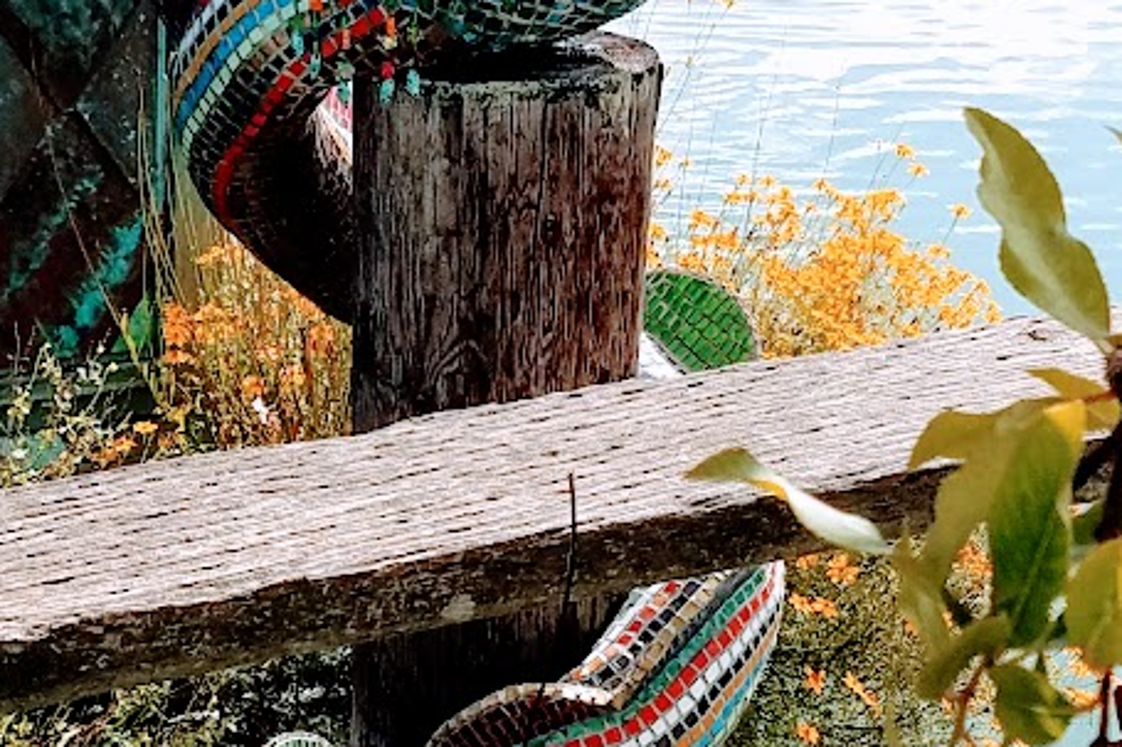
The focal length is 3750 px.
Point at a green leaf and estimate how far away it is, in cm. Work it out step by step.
Location: (1036, 230)
Endpoints: (975, 109), (1098, 343)
Size in the image = √((1098 − 975)² + (343 − 109)²) = 264 px
Physical size ≈ 9.1 cm
Distance from the camera = focal length × physical size / size in the image = 3750 × 9.1 / 264 = 129.3 cm
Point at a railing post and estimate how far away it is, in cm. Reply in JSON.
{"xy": [430, 343], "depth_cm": 276.0}
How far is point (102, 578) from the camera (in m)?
2.104
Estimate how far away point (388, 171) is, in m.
2.738
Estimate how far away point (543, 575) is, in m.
2.194
